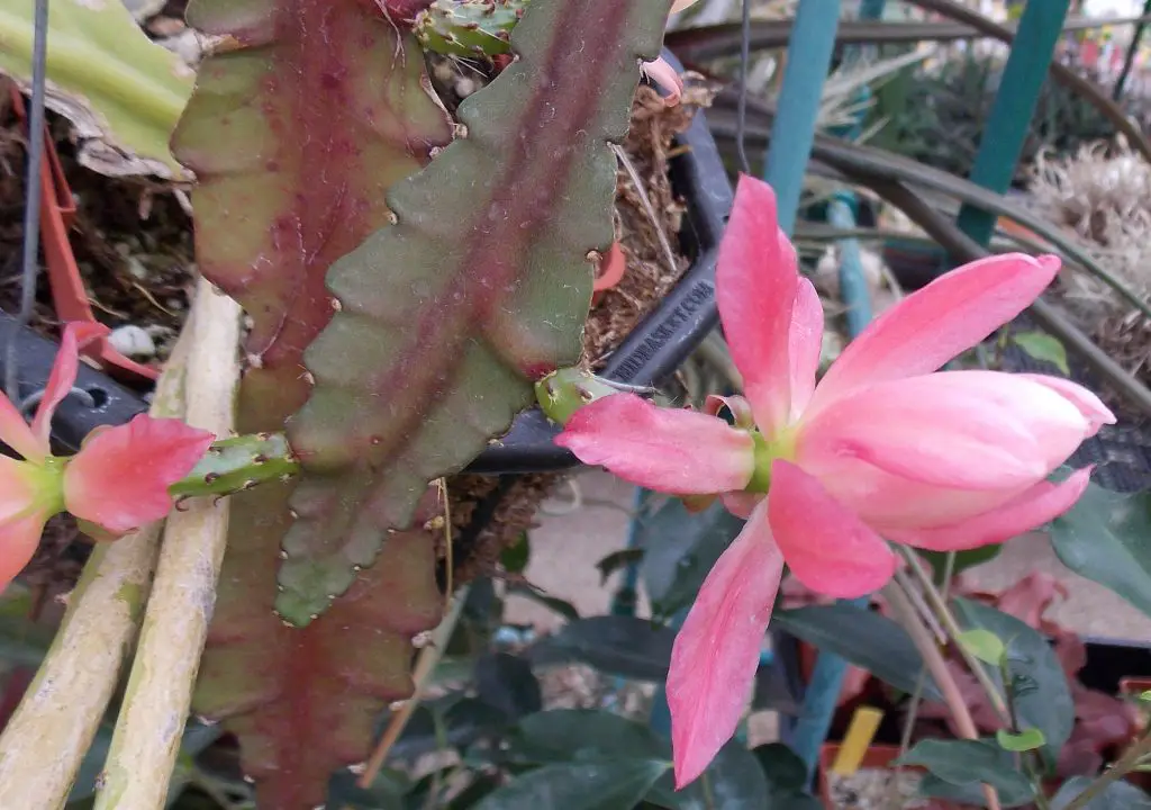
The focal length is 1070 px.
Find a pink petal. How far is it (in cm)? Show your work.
Position in the image: (950, 431)
Edges: (803, 431), (1086, 429)
Apparent size = √((1086 − 803)² + (431 − 429)²) = 283 px
Real size ≈ 4.3 cm
Distance from the camera = focal length × real size ÷ apparent size = 1070 × 4.3 ÷ 283 = 16.3 cm
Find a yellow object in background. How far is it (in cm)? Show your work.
Position in the image: (857, 740)
Edges: (841, 775), (872, 709)
Apparent size = √((872 − 841)² + (775 − 709)²) = 73 px
Real size ≈ 3.0 cm
Distance from the camera = focal length × real size ÷ apparent size = 1070 × 3.0 ÷ 73 = 44.0 cm
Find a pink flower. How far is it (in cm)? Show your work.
Position in the image: (837, 448)
Edges: (668, 678), (1054, 273)
Apparent size = √((1054 − 668)² + (678 − 273)²) = 559 px
Real size ≈ 9.1 cm
Distance from the camera = focal length × real size ÷ apparent size = 1070 × 9.1 ÷ 559 = 17.4 cm
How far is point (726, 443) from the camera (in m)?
0.181
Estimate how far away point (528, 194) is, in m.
0.198
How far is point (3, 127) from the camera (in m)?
0.270
